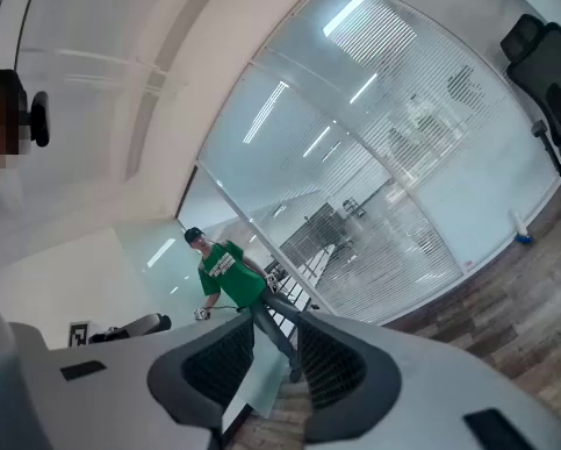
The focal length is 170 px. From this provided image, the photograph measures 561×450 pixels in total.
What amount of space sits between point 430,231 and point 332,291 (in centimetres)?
82.3

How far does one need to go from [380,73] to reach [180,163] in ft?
6.113

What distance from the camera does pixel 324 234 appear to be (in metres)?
1.242

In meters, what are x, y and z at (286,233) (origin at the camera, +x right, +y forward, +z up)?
(0.046, 1.374, -0.064)

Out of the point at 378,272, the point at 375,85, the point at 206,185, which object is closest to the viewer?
the point at 375,85

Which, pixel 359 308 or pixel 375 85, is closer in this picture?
pixel 375 85

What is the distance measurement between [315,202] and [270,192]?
14.33 inches

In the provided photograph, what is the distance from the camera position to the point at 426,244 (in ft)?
3.100

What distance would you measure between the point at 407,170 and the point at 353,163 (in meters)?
0.326

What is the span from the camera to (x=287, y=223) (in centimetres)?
134.7

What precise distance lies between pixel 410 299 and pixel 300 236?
961 millimetres

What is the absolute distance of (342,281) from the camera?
1.277 m

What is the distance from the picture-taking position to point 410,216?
3.131ft

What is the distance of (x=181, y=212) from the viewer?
6.426ft

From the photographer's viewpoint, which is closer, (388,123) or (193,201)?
(388,123)

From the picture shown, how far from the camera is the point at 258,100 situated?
1173mm

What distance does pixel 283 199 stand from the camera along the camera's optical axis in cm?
130.6

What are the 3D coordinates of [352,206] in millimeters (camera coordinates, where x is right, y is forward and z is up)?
(473, 1105, 121)

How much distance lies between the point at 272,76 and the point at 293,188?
0.878 metres

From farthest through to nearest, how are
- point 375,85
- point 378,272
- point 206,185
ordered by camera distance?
point 206,185 → point 378,272 → point 375,85

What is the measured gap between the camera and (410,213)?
3.112 ft

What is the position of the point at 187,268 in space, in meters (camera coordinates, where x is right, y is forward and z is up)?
(-1.052, 1.813, -0.492)
